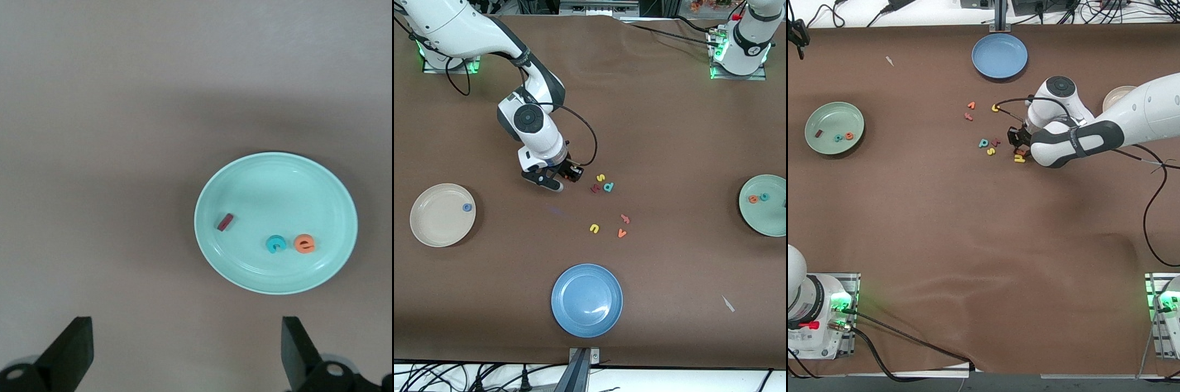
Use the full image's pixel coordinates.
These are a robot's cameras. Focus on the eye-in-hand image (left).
Lateral shift needed to align the end effector with the green plate near x=330, y=185? [inches] The arm's lateral step to align the jaws with the green plate near x=330, y=185 is 6.0 inches right.
quick one: wrist camera frame, up or down for the fingers to point at the green plate near x=330, y=185 As shown by the wrist cam, the gripper reaches the green plate near x=330, y=185 in aim by moving up.
What's the distance from my viewpoint to the green plate near x=330, y=185? [inches] From the viewpoint of this photo, the green plate near x=330, y=185 is 14.7 inches away.
